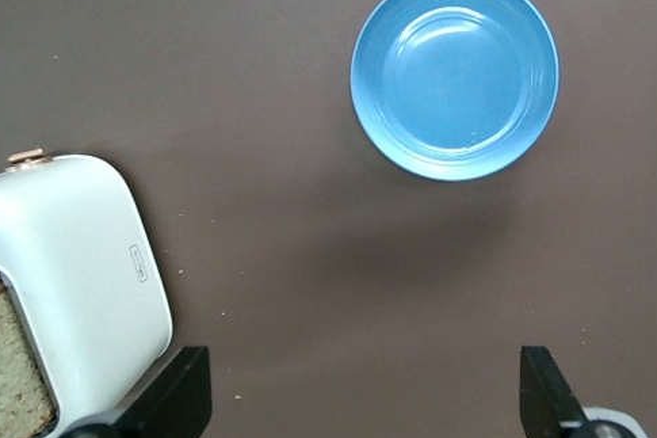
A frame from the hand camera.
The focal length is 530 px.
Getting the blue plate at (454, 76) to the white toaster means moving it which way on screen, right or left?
left
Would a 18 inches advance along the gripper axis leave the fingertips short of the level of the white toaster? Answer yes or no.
No
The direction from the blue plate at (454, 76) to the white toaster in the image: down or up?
down
